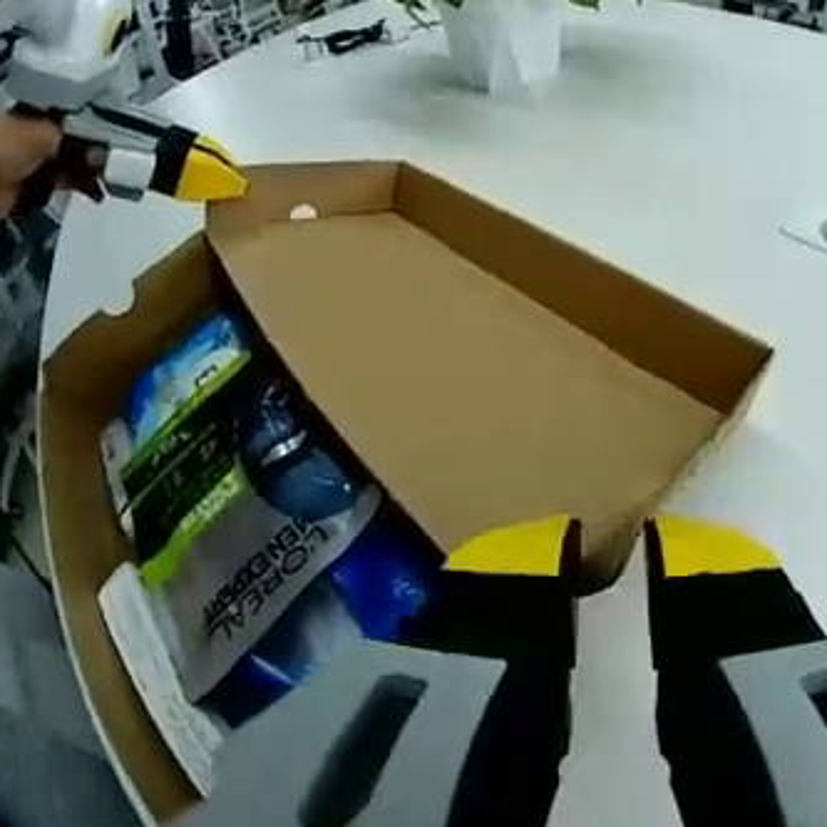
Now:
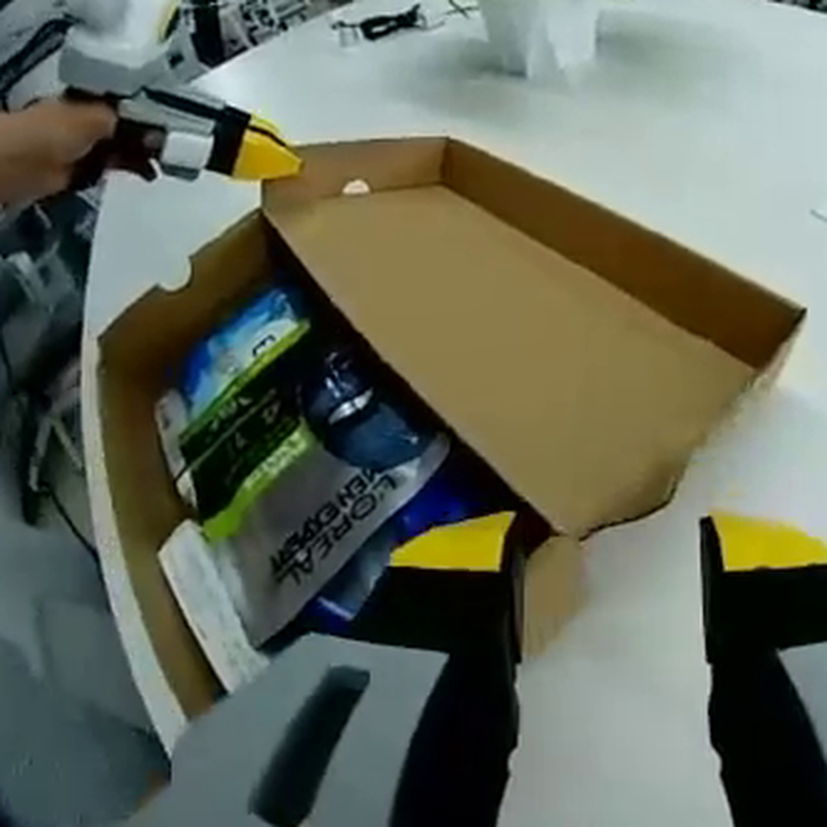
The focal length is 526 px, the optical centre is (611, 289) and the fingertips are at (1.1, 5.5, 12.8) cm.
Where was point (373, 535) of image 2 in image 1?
[305, 590]
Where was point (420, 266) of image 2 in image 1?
[362, 295]
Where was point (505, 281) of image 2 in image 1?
[452, 311]
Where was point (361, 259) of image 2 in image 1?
[301, 290]
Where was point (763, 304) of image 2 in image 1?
[729, 343]
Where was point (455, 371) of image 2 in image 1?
[390, 413]
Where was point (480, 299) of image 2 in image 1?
[423, 331]
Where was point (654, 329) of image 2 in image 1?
[610, 368]
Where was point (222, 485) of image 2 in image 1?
[159, 525]
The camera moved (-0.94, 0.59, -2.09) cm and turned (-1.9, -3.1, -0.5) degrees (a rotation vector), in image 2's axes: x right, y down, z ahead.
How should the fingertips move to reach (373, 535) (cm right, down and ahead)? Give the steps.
Same point in image 1: (305, 590)
Lens distortion: too large to triangulate
Depth by eye ≈ 16.0 cm
Right of the camera ≈ -8.5 cm
Down from the camera ≈ 8.9 cm
Offset = (right, down, depth) − fingertips = (-8.5, 8.9, 16.0) − (1.1, 5.5, 12.8) = (-9.6, 3.4, 3.2) cm
If I closed now, would that point be between the fingertips? no
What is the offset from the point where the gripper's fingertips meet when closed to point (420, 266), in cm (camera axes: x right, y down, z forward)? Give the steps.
Same point in image 1: (362, 295)
Lens distortion: too large to triangulate
Depth by eye ≈ 27.9 cm
Right of the camera ≈ -10.6 cm
Down from the camera ≈ -1.3 cm
Offset = (right, down, depth) − fingertips = (-10.6, -1.3, 27.9) − (1.1, 5.5, 12.8) = (-11.7, -6.8, 15.1) cm
If I closed now, would that point be between the fingertips? no
